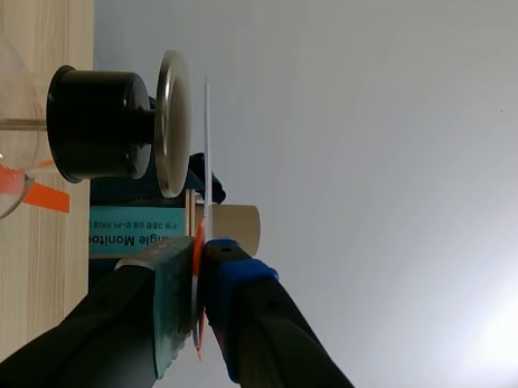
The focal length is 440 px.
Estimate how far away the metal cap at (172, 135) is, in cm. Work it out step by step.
Physical span ≈ 4.7 cm
Endpoints: (172, 50), (172, 197)
Span in the image = 197 - 50 = 147 px
Depth = focal length * physical span / span in the image = 440 * 4.7 / 147 = 14.1 cm
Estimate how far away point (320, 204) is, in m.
1.140
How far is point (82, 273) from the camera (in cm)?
48.0
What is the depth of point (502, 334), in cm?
150.9
